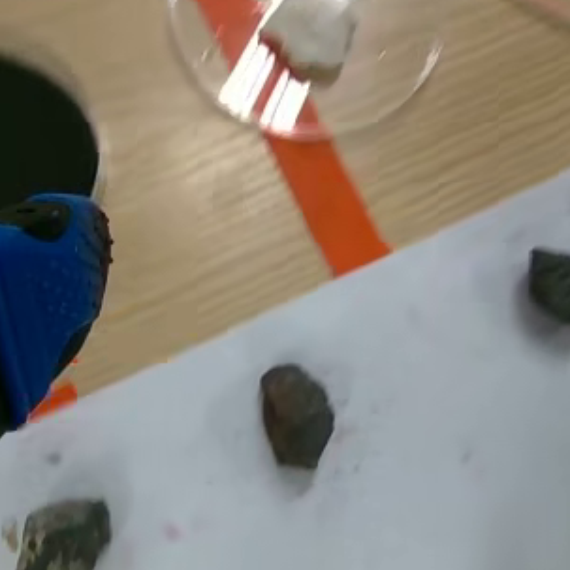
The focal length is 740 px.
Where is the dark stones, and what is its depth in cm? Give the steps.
Pixel: (296, 412)
Edge pixels: (284, 364), (311, 469)
Apparent span = sqrt((311 - 284)^2 + (469 - 364)^2) = 108 px
Actual span ≈ 2.9 cm
Depth = focal length * actual span / apparent span = 740 * 2.9 / 108 = 19.9 cm
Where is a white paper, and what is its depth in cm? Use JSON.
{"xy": [469, 516], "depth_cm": 21.5}
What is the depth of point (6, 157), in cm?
22.1
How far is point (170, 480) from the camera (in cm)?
20.6
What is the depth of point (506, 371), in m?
0.228
